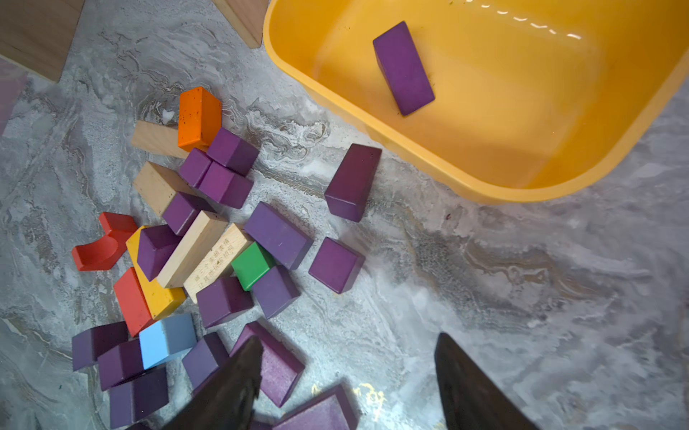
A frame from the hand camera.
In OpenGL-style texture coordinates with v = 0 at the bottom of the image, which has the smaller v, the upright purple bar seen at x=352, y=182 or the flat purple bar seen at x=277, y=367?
the flat purple bar
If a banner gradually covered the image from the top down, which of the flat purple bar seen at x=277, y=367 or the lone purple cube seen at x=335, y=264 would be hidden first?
the lone purple cube
